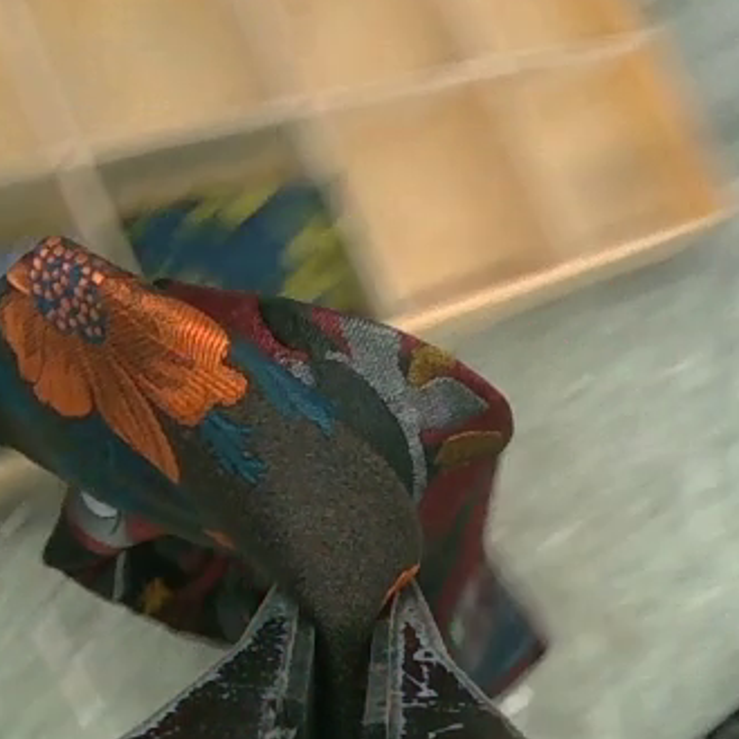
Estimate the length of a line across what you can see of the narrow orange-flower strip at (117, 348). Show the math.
Actual span ≈ 2.0 cm
Opposite edges: (77, 417), (151, 291)
Span in the image = sqrt((151 - 77)^2 + (417 - 291)^2) = 146 px
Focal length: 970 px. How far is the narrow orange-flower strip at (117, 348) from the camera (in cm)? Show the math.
Depth = focal length * actual span / span in the image = 970 * 2.0 / 146 = 13.3 cm
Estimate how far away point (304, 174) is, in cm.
45.7
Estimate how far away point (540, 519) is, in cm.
49.7
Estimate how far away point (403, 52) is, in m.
0.525
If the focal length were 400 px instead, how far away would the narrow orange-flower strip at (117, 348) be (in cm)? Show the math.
Depth = focal length * actual span / span in the image = 400 * 2.0 / 146 = 5.5 cm
